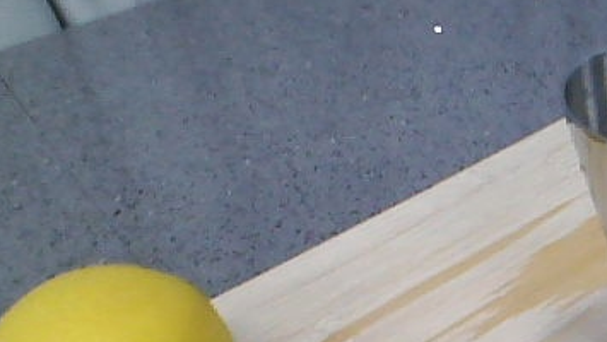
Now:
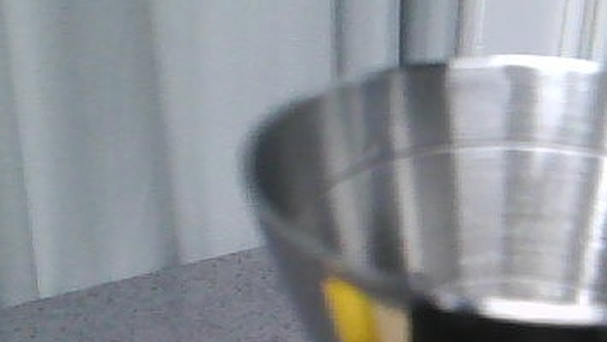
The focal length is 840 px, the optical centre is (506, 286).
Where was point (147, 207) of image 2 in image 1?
out of view
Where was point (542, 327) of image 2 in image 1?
moved
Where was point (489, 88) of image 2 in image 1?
moved
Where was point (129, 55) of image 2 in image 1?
out of view
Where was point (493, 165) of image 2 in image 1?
moved
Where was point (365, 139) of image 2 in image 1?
moved
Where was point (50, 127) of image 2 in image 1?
out of view
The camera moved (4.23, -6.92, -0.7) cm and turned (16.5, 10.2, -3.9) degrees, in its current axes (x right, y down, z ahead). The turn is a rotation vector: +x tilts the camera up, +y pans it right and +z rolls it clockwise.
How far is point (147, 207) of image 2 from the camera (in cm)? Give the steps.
In image 1: out of view, so can't triangulate
Depth ≈ 62.1 cm
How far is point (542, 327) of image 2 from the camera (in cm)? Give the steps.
In image 1: it moved, so can't triangulate
Depth ≈ 5.2 cm
